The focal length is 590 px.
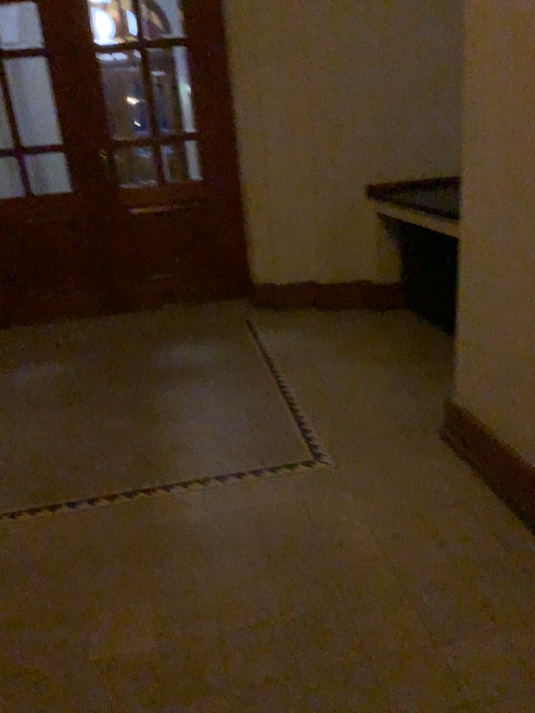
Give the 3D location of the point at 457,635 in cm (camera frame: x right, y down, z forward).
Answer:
(56, 84, 173)

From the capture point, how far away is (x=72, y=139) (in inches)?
188

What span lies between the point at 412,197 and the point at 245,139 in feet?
4.60

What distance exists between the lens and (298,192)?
472 centimetres

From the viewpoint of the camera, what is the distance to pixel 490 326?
7.60ft

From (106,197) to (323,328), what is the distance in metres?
2.16

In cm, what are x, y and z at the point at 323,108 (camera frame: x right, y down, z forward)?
(43, -180, 445)

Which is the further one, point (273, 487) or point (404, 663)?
point (273, 487)

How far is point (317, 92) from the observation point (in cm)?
442

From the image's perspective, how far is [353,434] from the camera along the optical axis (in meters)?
2.91

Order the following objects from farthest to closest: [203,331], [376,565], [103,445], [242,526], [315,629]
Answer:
[203,331]
[103,445]
[242,526]
[376,565]
[315,629]

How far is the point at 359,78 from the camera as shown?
4332 millimetres

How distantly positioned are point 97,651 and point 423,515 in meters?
1.24

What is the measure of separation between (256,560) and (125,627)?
493mm

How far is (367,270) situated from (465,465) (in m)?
2.45

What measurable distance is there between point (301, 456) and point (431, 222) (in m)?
2.02

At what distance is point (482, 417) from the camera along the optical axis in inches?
97.1

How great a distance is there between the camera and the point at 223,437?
9.90 ft

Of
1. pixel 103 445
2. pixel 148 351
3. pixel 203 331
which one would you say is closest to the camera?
pixel 103 445

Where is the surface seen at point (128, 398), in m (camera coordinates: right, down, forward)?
(-0.83, 0.30, 3.56)

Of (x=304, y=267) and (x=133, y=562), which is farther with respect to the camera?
(x=304, y=267)

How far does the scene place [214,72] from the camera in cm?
489
